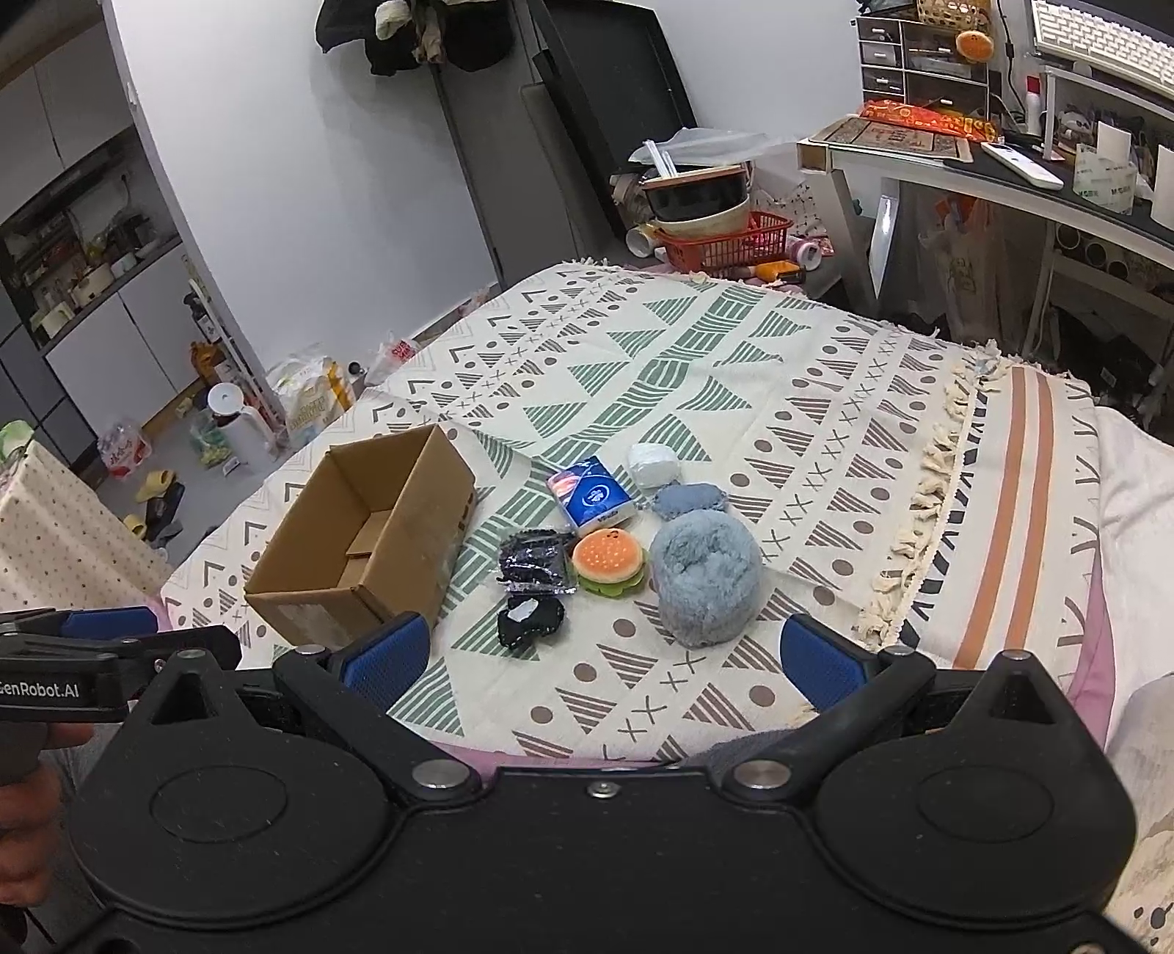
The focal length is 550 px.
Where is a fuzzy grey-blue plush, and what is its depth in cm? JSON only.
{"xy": [703, 558], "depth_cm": 37.1}
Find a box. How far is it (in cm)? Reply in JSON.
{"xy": [368, 492], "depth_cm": 56.3}
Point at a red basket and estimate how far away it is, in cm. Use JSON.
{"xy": [760, 243], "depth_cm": 76.4}
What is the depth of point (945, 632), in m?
0.32
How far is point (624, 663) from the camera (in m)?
0.39
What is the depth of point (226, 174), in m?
1.05
